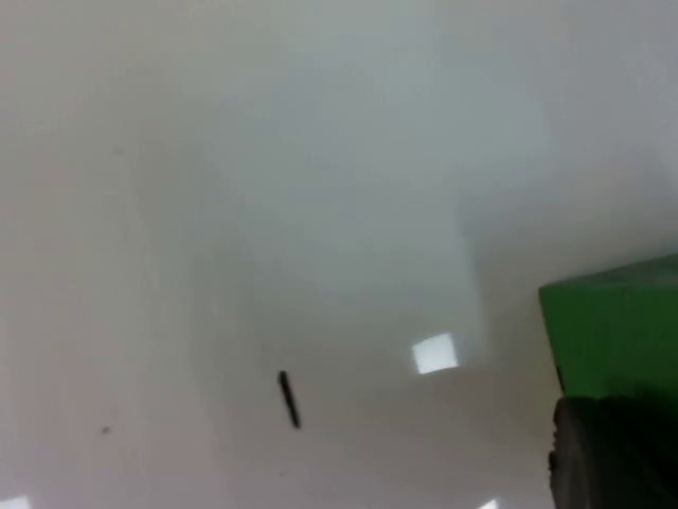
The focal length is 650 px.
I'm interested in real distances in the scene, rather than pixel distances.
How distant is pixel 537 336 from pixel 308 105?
75 millimetres

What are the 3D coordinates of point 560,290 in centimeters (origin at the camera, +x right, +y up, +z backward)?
(4.6, -0.5, -13.7)

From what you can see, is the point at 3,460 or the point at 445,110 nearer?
the point at 3,460

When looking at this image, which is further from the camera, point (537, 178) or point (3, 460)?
point (537, 178)

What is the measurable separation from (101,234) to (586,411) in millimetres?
100

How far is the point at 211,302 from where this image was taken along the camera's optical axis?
0.458 feet

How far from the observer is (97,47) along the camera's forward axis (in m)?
0.140

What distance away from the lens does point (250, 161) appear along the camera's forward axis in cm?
14.3

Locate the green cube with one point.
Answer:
(614, 330)

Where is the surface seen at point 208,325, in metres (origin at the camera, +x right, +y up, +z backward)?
(-0.029, -0.013, -0.139)

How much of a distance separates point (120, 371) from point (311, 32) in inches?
3.36

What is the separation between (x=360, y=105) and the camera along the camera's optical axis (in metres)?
0.148

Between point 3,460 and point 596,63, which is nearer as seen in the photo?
point 3,460

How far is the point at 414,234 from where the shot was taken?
148 millimetres

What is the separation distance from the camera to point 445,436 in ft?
0.479

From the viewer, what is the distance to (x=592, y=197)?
156 mm

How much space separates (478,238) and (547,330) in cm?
2.6

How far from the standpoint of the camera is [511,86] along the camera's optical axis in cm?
15.5
